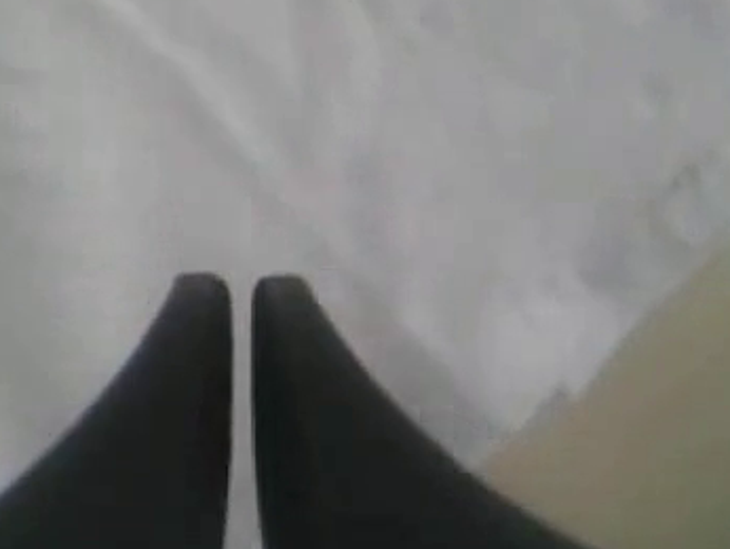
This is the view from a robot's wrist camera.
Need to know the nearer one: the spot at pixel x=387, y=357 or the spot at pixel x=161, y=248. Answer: spot at pixel x=161, y=248
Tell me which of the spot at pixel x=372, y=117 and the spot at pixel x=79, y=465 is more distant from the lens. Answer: spot at pixel x=372, y=117
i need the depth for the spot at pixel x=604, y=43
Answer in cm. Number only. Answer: 18.6
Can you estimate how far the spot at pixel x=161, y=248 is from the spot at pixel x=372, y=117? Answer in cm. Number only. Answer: 4.1
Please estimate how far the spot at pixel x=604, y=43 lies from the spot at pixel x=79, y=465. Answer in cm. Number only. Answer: 13.4
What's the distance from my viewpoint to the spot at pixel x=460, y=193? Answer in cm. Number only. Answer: 19.0
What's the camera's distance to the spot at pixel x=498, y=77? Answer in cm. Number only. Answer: 18.0
